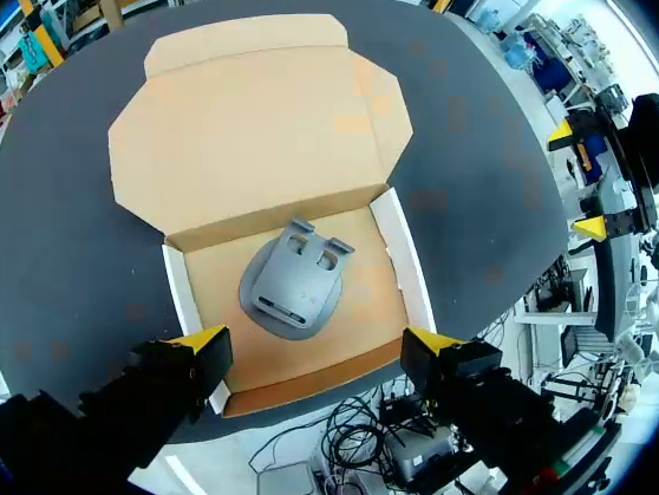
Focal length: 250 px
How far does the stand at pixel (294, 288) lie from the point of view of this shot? 19.4 centimetres
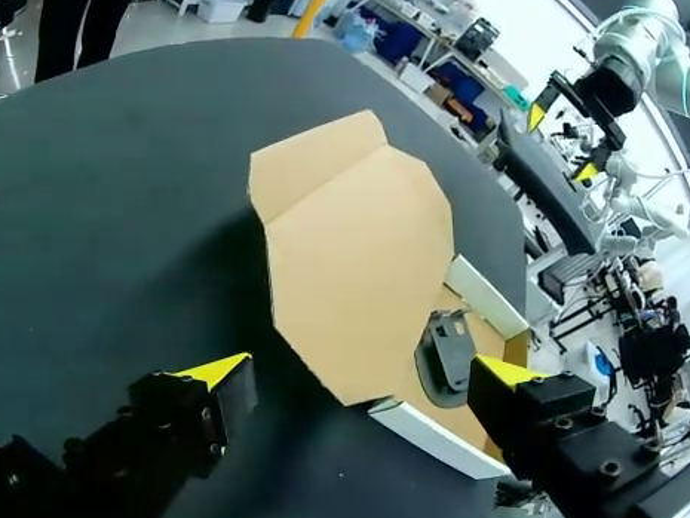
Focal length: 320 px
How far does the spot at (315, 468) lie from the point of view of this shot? 17.7 centimetres
